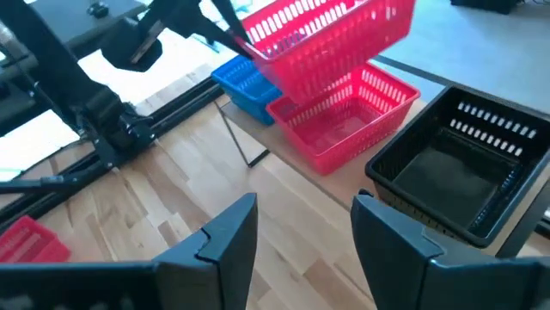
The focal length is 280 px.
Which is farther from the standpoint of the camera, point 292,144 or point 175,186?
point 175,186

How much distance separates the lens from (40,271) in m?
0.034

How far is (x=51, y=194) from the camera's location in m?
0.589

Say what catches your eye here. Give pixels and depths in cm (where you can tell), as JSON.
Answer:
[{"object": "black basket", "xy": [455, 176], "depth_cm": 30.2}, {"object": "red basket", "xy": [331, 30]}, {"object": "blue basket", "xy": [245, 86], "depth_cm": 43.8}]

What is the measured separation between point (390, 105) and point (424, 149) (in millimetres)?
75

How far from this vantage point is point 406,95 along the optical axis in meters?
0.342

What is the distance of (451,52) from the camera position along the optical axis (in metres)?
2.004

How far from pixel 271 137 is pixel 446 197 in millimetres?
228

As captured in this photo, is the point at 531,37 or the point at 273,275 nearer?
the point at 273,275

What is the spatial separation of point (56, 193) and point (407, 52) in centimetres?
225.3

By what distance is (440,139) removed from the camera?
333 mm

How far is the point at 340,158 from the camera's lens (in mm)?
331

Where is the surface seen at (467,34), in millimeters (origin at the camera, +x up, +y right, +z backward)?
(932, 1429, -2100)

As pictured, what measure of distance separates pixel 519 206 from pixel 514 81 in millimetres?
2003

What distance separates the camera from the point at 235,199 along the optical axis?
517 mm

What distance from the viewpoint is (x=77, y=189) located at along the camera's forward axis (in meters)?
0.601

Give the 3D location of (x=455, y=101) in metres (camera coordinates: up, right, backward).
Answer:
(0.062, 0.197, -0.309)

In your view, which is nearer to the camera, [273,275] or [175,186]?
[273,275]
